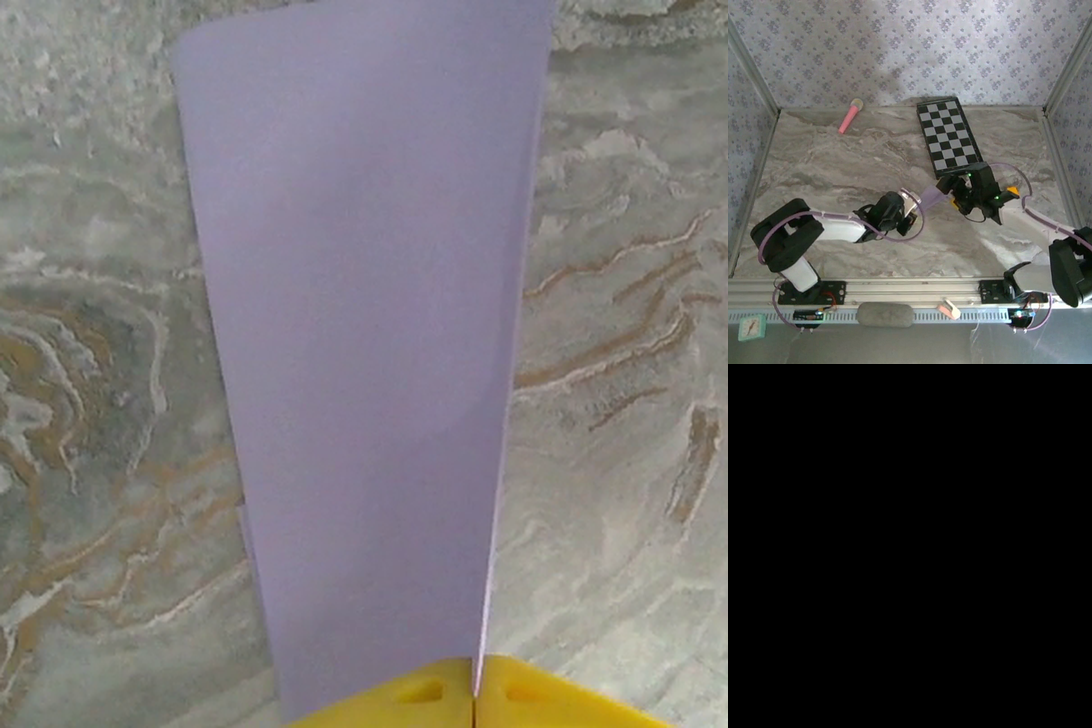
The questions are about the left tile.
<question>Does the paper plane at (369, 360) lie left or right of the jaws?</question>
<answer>Left</answer>
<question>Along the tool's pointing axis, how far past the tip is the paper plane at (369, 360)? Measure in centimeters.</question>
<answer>About 5.5 cm</answer>
